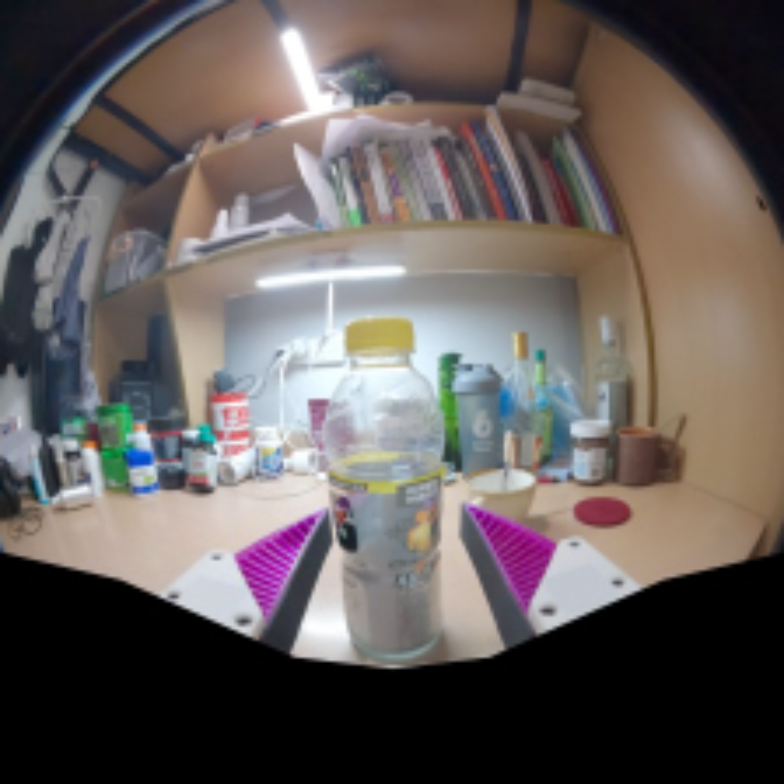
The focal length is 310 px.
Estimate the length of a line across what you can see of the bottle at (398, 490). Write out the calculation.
Actual size ≈ 5.8 cm
Edges: (330, 494), (438, 488)
Apparent size = √((438 − 330)² + (494 − 488)²) = 108 px
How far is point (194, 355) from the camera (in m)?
0.64
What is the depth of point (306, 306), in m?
0.87
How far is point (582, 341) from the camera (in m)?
0.72
